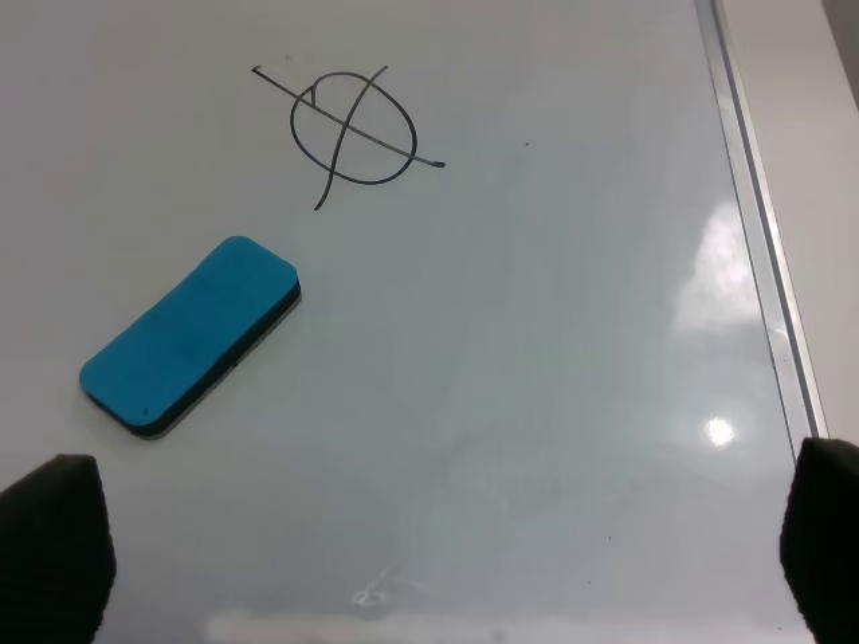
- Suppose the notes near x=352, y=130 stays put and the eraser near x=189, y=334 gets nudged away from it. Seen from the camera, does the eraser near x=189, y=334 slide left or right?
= left
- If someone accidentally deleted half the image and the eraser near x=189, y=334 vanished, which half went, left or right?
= left
